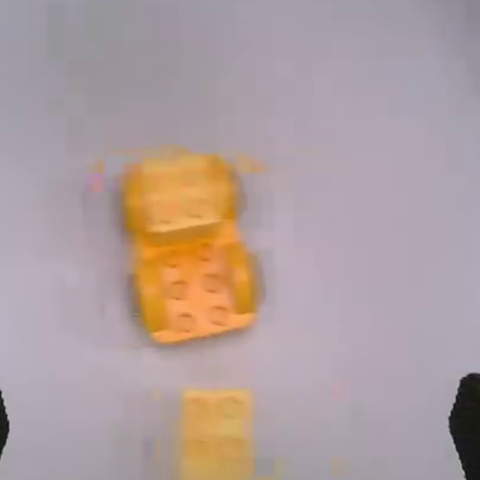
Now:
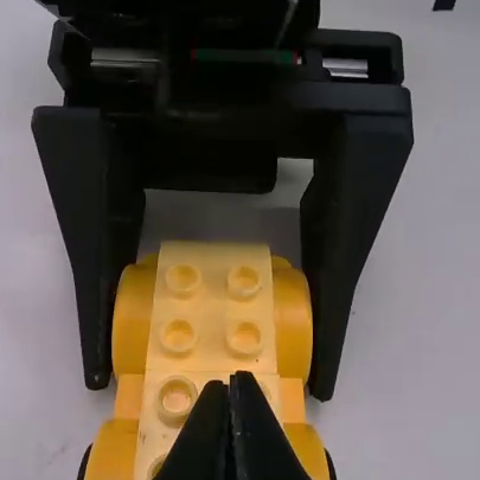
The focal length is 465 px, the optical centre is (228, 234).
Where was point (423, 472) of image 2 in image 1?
[310, 240]
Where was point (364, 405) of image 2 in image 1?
[277, 213]
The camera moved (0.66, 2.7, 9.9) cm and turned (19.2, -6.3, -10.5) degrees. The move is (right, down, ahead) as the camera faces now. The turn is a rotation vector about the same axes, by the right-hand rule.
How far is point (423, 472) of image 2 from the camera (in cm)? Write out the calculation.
In image 1: (310, 240)
Lens distortion: small
Without the rotation = (310, 240) rotated by (-19.2, 6.3, 10.5) degrees = (354, 426)
Shift in x = 354 − 423 = -69 px
Pixels from centre = 354 − 228 = 126 px
Depth = (focal length × move right − pixels from centre × move ahead) / shift = (465 × 0.66 − 126 × 9.9) / (-69) = (306.9 − 1247.4) / (-69) = -940.5 / (-69) = 13.6 cm
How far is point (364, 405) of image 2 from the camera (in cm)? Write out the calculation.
In image 1: (277, 213)
Lens distortion: small
Without the rotation = (277, 213) rotated by (-19.2, 6.3, 10.5) degrees = (321, 388)
Shift in x = 321 − 364 = -43 px
Pixels from centre = 321 − 228 = 93 px
Depth = (focal length × move right − pixels from centre × move ahead) / shift = (465 × 0.66 − 93 × 9.9) / (-43) = (306.9 − 920.7) / (-43) = -613.8 / (-43) = 14.3 cm
